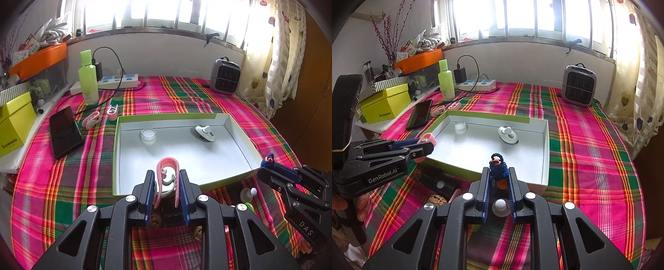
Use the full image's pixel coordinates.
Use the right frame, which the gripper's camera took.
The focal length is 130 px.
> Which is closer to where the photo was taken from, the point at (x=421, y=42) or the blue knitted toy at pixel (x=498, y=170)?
blue knitted toy at pixel (x=498, y=170)
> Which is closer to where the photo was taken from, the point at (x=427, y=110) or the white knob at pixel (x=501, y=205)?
white knob at pixel (x=501, y=205)
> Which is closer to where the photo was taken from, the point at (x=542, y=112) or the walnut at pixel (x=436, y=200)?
walnut at pixel (x=436, y=200)
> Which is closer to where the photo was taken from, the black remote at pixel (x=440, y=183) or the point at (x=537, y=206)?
point at (x=537, y=206)
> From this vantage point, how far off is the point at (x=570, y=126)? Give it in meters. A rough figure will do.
0.28
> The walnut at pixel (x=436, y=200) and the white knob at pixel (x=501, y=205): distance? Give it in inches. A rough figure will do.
3
